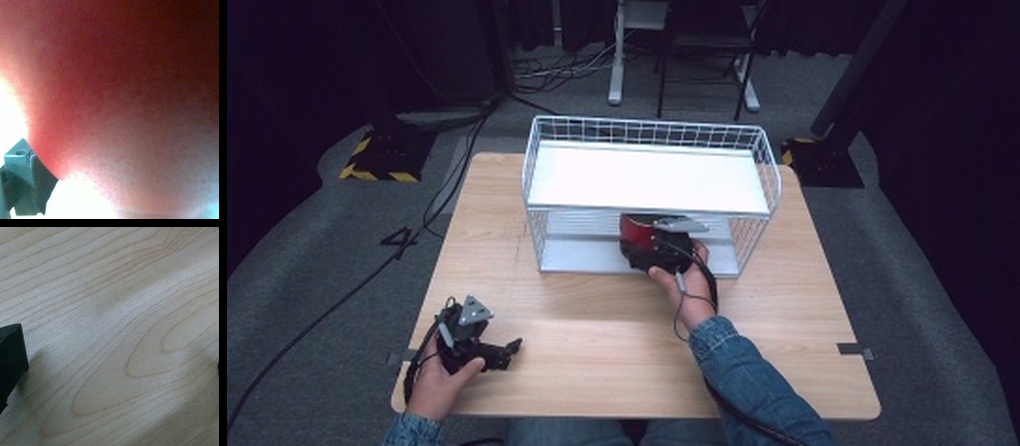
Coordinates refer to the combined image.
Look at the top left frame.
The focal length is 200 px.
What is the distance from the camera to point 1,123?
0.214 meters

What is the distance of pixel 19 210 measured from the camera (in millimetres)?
75

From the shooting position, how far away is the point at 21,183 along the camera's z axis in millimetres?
72

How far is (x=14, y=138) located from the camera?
0.196 m

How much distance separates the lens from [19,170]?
7.0 cm

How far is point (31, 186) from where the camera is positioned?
72 millimetres

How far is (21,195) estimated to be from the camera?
0.241 feet

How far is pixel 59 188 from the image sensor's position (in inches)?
5.85
